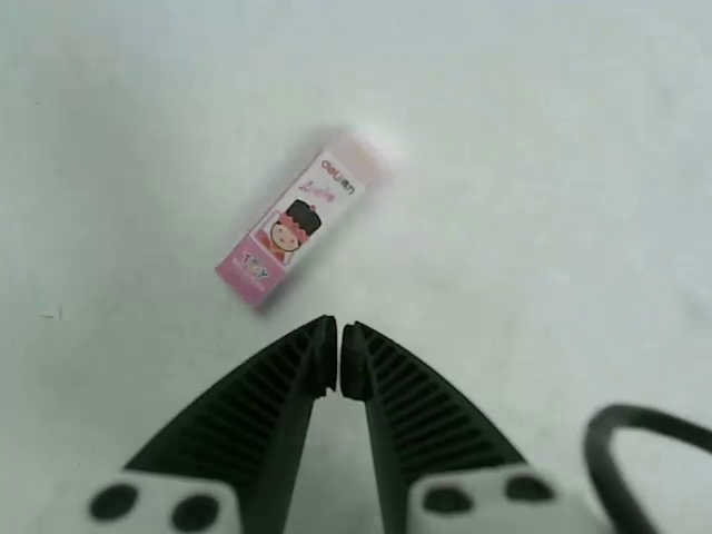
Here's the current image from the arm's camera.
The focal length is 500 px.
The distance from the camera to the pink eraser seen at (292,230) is 161 millimeters.
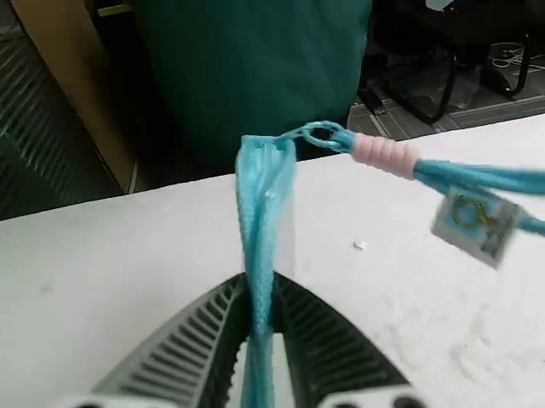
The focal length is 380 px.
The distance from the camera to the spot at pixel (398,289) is 373 millimeters.
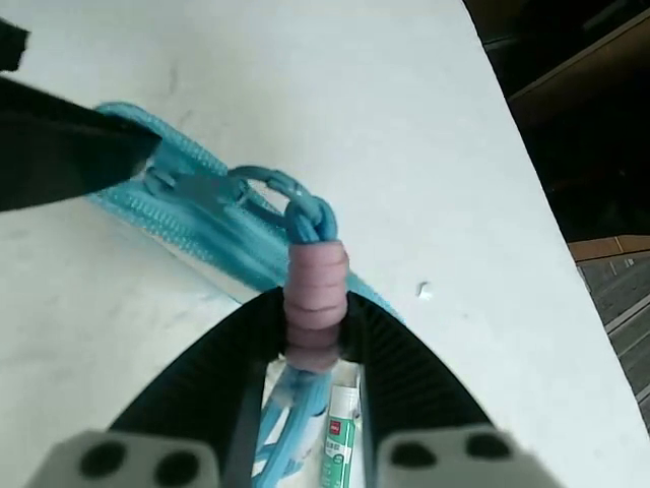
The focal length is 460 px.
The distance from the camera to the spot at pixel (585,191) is 1184 millimeters.
